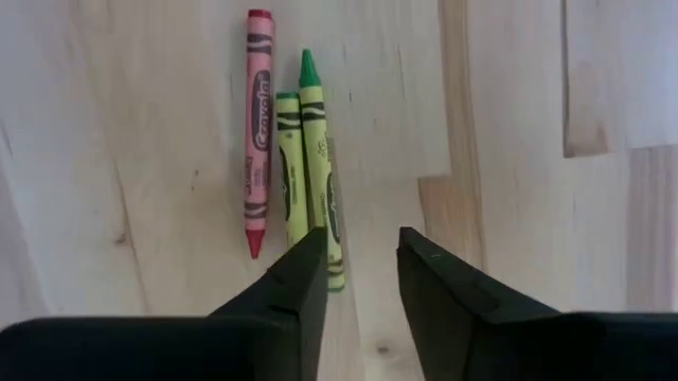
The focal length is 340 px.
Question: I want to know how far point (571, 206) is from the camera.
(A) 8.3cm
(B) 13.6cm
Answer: B

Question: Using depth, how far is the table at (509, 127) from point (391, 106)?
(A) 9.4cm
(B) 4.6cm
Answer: B

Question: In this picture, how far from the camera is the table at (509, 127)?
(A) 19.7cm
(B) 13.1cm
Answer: B

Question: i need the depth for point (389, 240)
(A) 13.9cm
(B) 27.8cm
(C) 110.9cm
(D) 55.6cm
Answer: A

